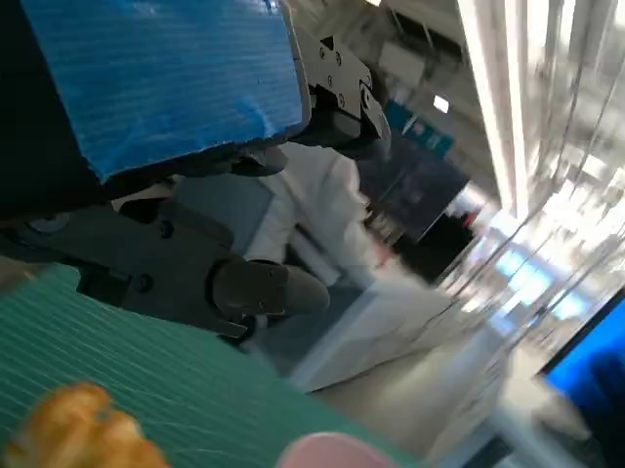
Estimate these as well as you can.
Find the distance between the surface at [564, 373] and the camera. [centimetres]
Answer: approximately 95.6 cm
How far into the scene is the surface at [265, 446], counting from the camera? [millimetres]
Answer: approximately 374 mm
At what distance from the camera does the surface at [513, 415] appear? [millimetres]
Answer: approximately 972 mm
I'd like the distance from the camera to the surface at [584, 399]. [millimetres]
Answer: approximately 943 mm
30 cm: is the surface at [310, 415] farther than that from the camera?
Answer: yes
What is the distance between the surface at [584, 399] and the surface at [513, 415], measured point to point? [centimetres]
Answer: approximately 17.3 cm
